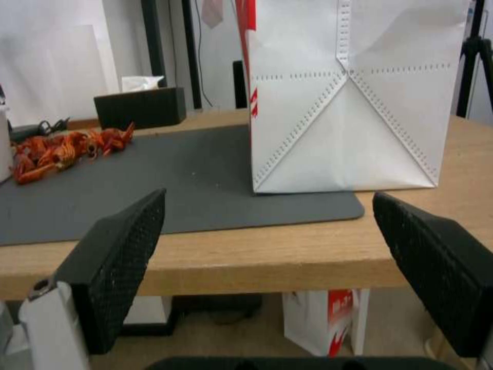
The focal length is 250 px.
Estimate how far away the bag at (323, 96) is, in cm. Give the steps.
Actual size ~ 19.4 cm
Endpoints: (249, 96), (452, 96)
Size in pixels = 452 - 249 = 203 px
Depth = focal length * actual size / size in pixels = 250 * 19.4 / 203 = 23.9 cm
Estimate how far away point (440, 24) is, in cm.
22.0
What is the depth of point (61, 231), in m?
0.27
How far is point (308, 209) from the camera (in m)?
0.25
